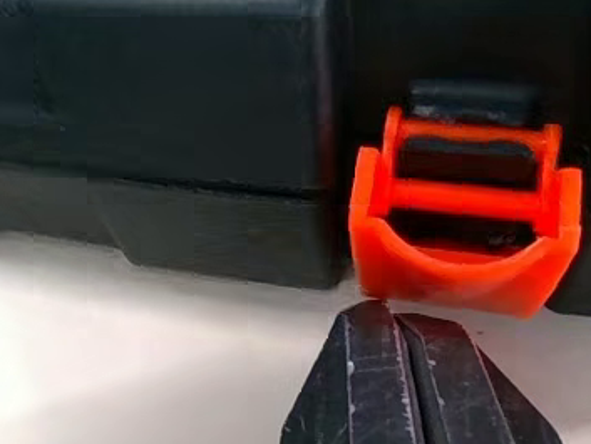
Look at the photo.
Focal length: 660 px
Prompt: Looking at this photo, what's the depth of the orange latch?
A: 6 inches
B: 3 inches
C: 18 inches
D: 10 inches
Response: B

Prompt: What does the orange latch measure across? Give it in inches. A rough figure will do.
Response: 1 inch

